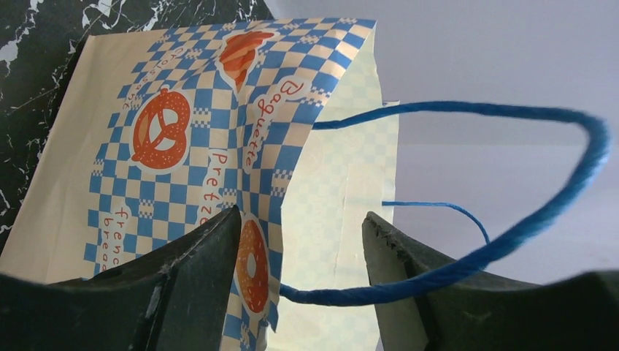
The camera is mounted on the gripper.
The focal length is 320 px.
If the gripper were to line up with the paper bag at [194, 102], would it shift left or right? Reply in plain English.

The paper bag at [194, 102] is positioned to the gripper's left.

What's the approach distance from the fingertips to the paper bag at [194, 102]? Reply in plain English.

The approach depth from the fingertips to the paper bag at [194, 102] is about 0.075 meters.

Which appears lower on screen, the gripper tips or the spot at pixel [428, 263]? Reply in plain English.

The spot at pixel [428, 263] is lower in the shot.

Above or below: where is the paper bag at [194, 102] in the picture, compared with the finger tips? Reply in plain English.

The paper bag at [194, 102] appears above the finger tips in the picture.

